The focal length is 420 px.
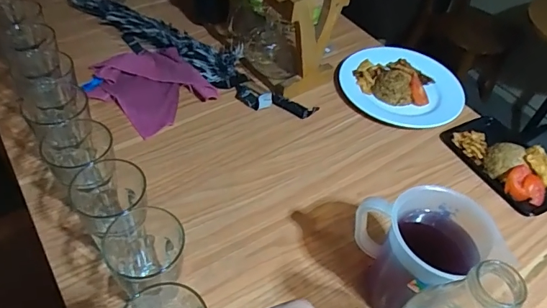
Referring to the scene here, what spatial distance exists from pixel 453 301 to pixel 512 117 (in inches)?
102.67

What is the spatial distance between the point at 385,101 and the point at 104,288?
0.606 metres

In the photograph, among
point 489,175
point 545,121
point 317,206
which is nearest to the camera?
point 317,206

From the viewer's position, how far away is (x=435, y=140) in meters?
0.796

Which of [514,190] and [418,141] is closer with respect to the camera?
[514,190]

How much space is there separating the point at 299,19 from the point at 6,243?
0.972 m

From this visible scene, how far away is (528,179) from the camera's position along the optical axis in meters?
0.708

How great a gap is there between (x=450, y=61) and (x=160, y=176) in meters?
1.734

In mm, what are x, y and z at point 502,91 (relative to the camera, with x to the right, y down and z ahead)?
(1396, -385, 2558)

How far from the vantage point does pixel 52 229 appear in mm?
602

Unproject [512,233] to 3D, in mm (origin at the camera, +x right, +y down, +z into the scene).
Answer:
(382, 127, 670)

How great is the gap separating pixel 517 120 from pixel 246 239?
8.113ft

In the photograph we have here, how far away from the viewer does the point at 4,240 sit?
1.111m

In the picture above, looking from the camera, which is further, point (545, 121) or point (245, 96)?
point (545, 121)

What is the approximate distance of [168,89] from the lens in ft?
2.698

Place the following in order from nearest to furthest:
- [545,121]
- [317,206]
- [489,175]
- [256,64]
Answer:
[317,206]
[489,175]
[256,64]
[545,121]

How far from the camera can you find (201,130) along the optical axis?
0.764 m

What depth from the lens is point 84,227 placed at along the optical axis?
60.3 centimetres

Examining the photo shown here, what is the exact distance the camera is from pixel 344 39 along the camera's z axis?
1018mm

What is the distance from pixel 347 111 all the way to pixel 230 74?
0.816 feet

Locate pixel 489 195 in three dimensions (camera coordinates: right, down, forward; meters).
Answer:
(0.372, 0.071, 0.720)

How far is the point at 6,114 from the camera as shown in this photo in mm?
755

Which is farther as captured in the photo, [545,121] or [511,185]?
[545,121]
